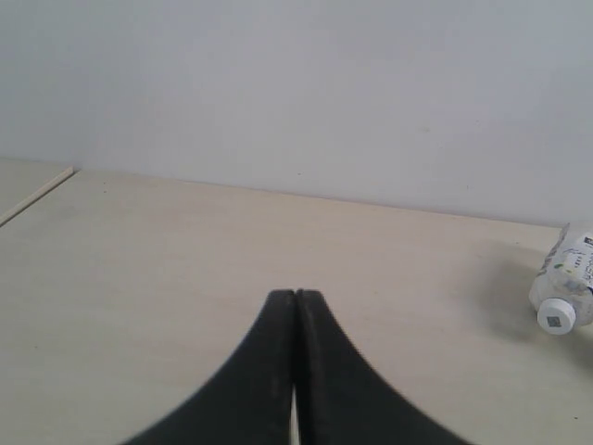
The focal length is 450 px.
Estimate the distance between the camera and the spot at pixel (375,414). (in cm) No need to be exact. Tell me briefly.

It's 7 centimeters away.

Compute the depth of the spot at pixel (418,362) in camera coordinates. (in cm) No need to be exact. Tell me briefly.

Maybe 41 centimeters.

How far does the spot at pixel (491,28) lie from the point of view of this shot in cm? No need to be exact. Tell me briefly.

55 centimeters, roughly.

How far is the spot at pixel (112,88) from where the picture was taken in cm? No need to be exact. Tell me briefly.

Somewhere near 65 centimeters.

